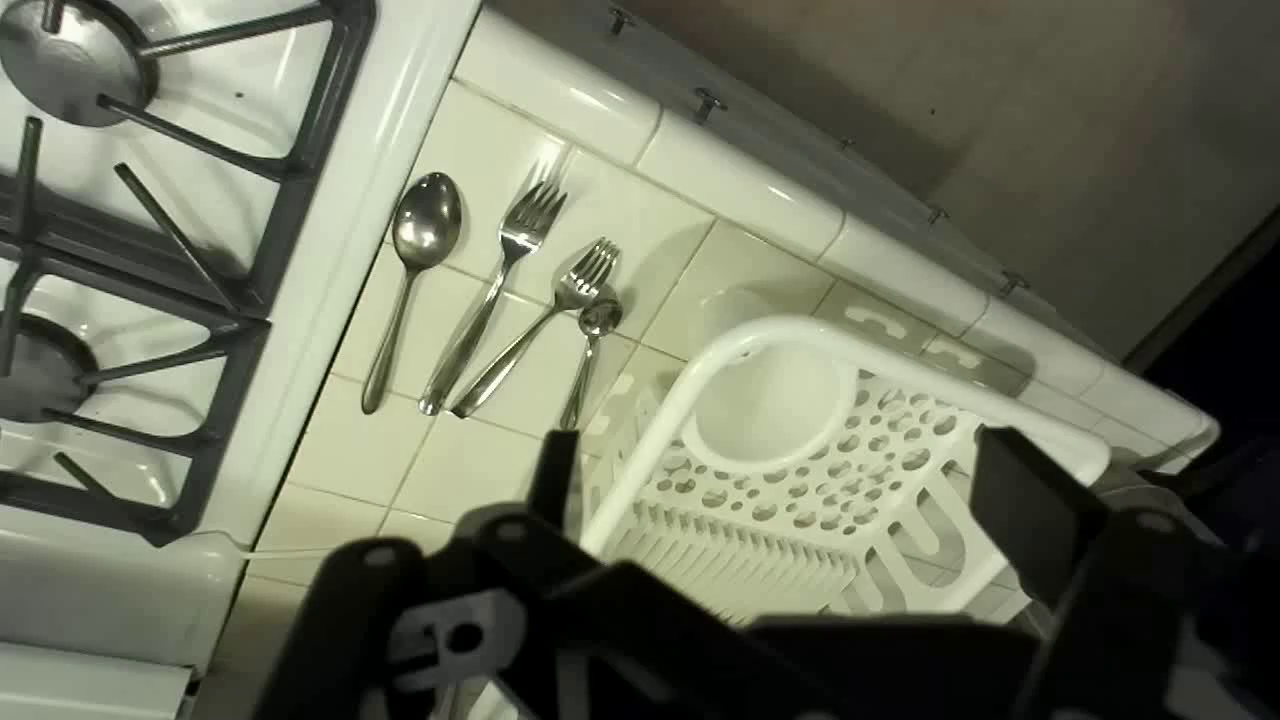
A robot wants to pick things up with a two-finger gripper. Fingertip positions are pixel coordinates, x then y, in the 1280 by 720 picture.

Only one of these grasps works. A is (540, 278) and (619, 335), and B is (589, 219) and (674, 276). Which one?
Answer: A

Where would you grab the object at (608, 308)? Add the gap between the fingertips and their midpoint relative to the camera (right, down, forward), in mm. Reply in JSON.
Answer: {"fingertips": [[552, 261], [633, 324]], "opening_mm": 77, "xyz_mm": [-35, -50, 517]}

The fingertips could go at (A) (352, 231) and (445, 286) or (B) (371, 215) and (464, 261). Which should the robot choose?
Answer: B

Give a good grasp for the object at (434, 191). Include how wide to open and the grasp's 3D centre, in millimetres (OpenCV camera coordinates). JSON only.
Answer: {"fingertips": [[376, 211], [460, 259]], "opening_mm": 60, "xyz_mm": [-145, -83, 475]}

